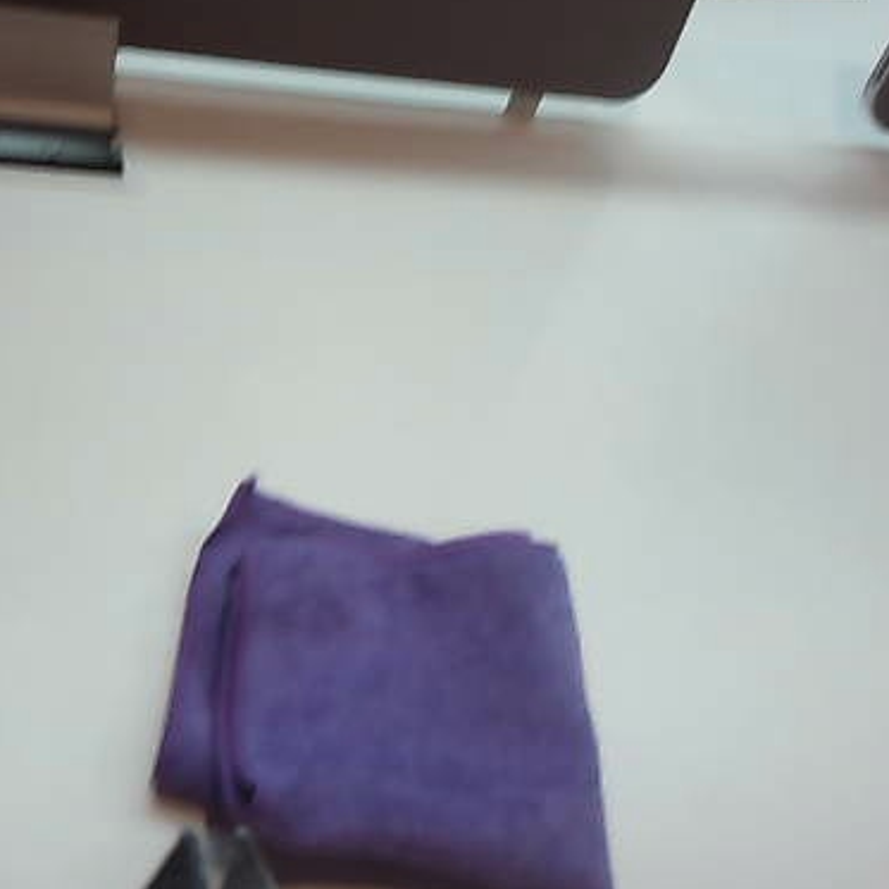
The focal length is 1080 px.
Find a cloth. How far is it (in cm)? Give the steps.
Position in the image: (394, 692)
Opposite edges: (176, 662), (598, 742)
Size in the image = sqrt((598 - 176)^2 + (742 - 662)^2) = 430 px
Physical size: about 15.6 cm
Distance = focal length * physical size / size in the image = 1080 * 15.6 / 430 = 39.2 cm
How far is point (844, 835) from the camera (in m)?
0.413
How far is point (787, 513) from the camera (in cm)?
54.9
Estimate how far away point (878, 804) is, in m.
0.427
